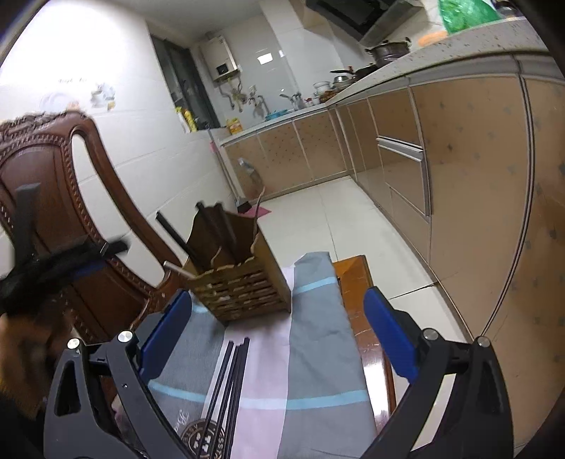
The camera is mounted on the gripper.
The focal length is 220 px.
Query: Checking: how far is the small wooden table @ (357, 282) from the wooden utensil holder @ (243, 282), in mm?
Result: 192 millimetres
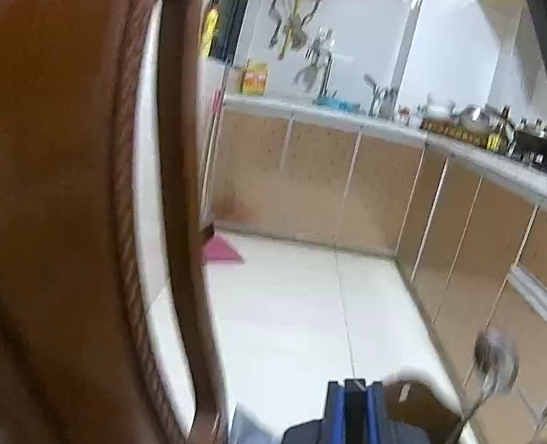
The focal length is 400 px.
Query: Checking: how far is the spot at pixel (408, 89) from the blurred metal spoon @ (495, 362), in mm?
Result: 2142 millimetres
